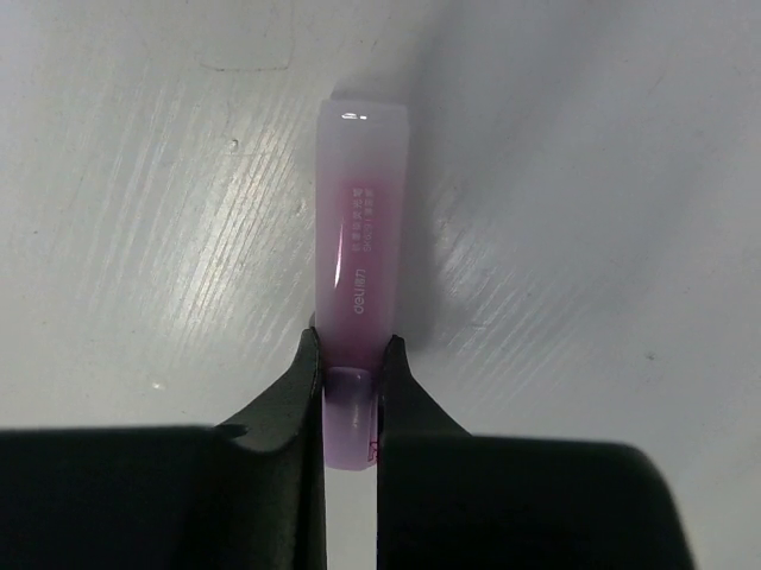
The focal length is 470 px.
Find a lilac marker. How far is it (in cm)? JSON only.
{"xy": [363, 135], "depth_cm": 11.3}
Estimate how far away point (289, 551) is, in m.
0.06
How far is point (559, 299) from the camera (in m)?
0.14
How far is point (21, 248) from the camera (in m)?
0.14
